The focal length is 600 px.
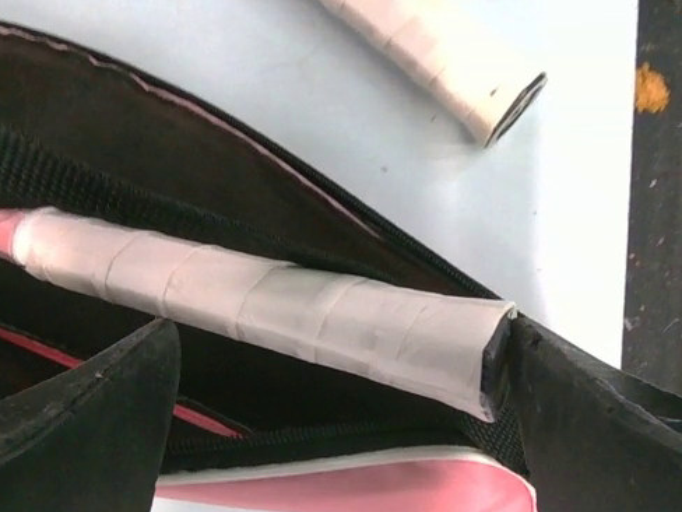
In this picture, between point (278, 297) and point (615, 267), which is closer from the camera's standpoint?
point (278, 297)

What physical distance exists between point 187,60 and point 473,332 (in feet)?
0.64

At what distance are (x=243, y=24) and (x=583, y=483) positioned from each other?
0.719ft

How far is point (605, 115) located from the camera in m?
0.20

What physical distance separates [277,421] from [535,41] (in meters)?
0.17

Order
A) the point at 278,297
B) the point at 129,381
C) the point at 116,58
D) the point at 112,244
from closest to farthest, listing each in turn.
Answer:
the point at 129,381, the point at 278,297, the point at 112,244, the point at 116,58

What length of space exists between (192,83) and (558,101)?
0.16 metres

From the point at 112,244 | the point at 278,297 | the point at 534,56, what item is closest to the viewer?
the point at 278,297

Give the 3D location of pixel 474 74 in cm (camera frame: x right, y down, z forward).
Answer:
(4.3, -5.9, 19.4)

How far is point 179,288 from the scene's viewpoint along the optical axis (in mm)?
170

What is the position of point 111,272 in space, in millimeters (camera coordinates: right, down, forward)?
(-69, 5, 181)

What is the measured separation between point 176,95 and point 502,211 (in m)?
0.15

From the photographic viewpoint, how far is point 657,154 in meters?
0.20

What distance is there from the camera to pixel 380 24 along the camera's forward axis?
0.679 feet

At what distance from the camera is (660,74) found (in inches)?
7.72

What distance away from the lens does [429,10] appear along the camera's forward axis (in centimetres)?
19.9

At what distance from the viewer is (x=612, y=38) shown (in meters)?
0.20

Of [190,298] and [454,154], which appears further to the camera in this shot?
[454,154]

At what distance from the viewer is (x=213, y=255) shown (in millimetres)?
174

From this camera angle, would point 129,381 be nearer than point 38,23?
Yes

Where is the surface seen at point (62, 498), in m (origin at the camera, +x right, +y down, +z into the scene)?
(-0.041, 0.036, 0.088)

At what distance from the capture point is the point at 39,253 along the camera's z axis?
0.631 ft
